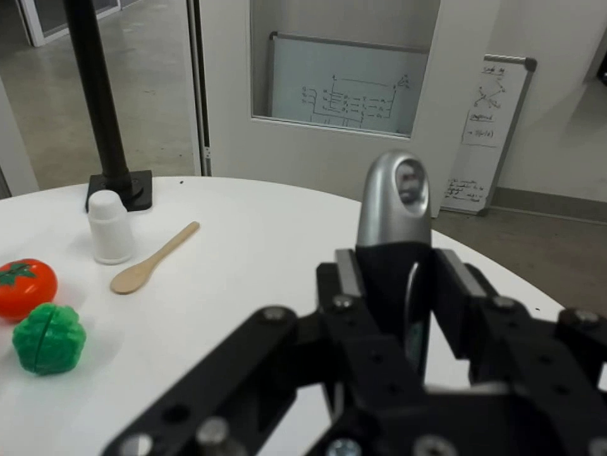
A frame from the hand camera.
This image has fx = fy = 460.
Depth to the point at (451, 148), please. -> Depth: 173.0 cm.
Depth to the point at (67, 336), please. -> Depth: 37.9 cm.
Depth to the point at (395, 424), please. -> Depth: 7.7 cm.
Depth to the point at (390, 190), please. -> Depth: 16.7 cm.
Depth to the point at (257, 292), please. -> Depth: 47.9 cm.
